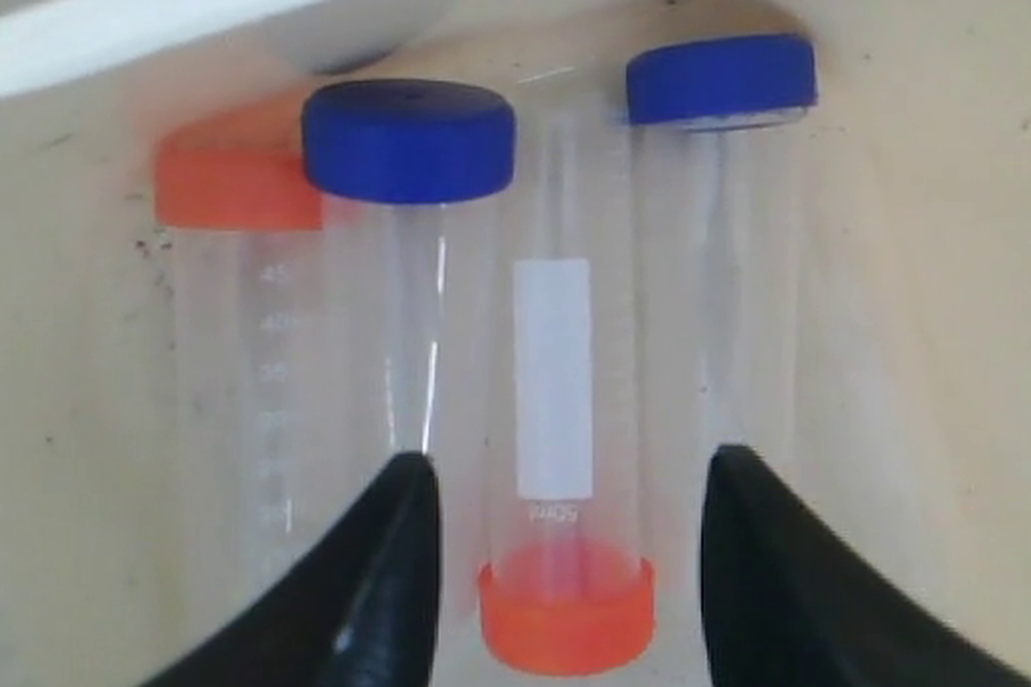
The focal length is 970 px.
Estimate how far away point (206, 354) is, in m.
0.19
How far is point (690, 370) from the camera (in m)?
0.20
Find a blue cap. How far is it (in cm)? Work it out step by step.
Position in the image: (384, 141)
Opposite edges: (305, 142), (514, 142)
Size in pixels = 514 - 305 = 209 px
Real size ≈ 3.3 cm
Depth = focal length · real size / size in pixels = 970 · 3.3 / 209 = 15.3 cm
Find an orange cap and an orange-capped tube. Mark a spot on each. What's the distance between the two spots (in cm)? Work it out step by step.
Orange cap: at (593, 630), depth ≈ 18.3 cm
Orange-capped tube: at (567, 579), depth ≈ 19.0 cm
Gap across the image ≈ 0.9 cm
Depth gap = 19.0 - 18.3 = 0.7 cm
Straight-line distance = √(gap across the image² + depth gap²) = √(0.9² + 0.7²) = 1.1 cm
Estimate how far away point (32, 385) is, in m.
0.16
